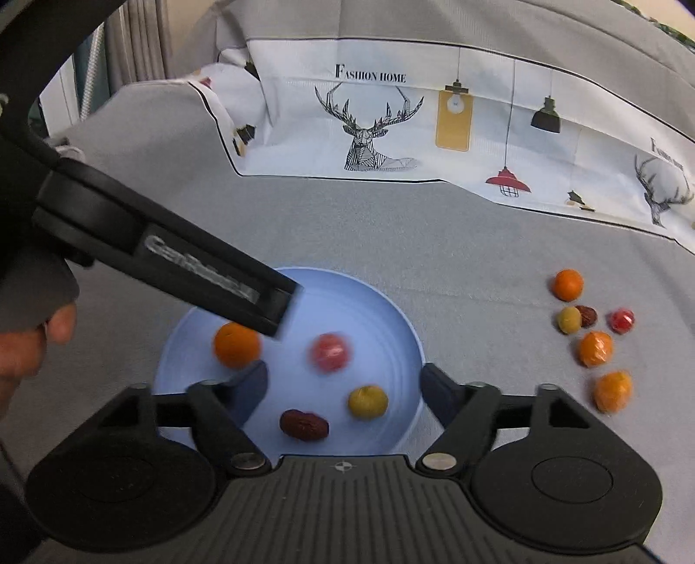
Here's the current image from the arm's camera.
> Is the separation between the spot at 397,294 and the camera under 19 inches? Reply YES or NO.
YES
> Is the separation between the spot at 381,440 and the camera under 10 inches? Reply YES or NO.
YES
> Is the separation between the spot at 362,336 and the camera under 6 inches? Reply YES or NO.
NO
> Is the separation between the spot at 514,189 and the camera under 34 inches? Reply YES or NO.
YES
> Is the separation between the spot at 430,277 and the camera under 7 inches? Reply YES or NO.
NO
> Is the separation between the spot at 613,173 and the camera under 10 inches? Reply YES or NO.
NO
